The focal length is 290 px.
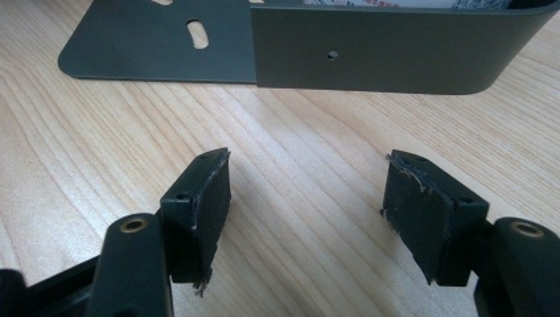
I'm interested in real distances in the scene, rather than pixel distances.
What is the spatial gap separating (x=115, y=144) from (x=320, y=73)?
0.093 meters

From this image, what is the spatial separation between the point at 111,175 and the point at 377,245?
10.5 centimetres

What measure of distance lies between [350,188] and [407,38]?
6.1 centimetres

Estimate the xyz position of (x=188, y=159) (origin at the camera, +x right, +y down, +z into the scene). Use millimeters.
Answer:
(-37, 0, 118)

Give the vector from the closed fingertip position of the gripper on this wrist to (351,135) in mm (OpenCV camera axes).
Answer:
(22, -16, 11)

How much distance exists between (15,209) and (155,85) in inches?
2.91

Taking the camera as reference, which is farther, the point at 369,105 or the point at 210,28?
the point at 210,28

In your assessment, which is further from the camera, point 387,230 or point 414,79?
point 414,79

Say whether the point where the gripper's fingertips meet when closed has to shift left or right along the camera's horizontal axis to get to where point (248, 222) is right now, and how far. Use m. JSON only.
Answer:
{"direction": "left", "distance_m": 0.020}

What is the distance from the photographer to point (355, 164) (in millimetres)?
116

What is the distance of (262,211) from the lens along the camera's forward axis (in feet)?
0.350

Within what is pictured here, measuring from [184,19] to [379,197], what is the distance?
14.1cm

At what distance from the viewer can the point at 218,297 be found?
0.093 m

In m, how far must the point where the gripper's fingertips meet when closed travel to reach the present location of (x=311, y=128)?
0.024

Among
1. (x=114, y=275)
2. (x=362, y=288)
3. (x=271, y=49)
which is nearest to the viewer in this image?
(x=114, y=275)

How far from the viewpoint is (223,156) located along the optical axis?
88 millimetres

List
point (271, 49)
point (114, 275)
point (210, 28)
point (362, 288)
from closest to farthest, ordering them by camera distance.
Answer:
point (114, 275) → point (362, 288) → point (271, 49) → point (210, 28)

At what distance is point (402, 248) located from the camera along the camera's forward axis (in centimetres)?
10.0

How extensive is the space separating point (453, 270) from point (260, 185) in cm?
6.8

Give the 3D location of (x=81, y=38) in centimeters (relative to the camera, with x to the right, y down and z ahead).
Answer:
(-10.6, -6.4, 15.2)

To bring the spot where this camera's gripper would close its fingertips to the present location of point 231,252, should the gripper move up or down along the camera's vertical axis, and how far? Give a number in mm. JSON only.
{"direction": "down", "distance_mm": 26}

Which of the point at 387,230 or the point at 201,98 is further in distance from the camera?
the point at 201,98

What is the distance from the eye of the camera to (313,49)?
116mm

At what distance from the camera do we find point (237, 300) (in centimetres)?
9.2

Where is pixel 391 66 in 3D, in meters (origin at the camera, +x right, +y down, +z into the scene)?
(0.048, -0.039, 0.122)

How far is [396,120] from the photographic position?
0.417 ft

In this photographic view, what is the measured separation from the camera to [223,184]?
0.086m
